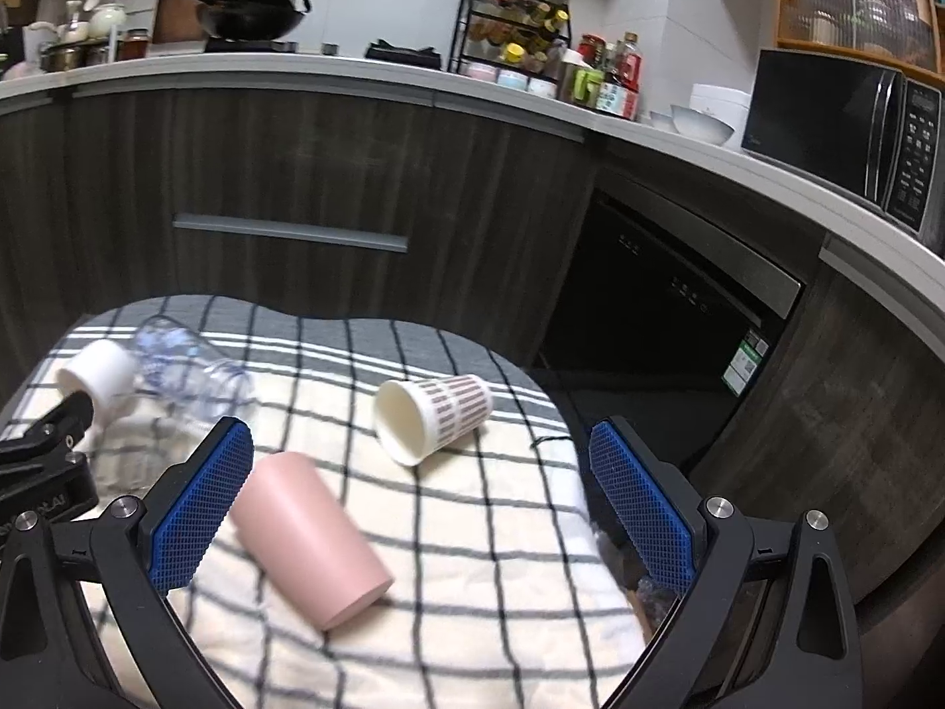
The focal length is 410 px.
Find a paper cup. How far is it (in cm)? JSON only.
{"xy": [432, 418], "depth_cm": 31.3}
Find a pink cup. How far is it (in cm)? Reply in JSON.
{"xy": [313, 541], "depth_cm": 20.2}
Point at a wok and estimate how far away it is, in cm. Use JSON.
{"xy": [250, 12], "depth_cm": 79.1}
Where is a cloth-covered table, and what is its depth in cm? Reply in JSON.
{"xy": [482, 610], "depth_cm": 22.5}
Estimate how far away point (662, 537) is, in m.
0.065
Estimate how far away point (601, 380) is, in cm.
78.2
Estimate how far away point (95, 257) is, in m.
0.884
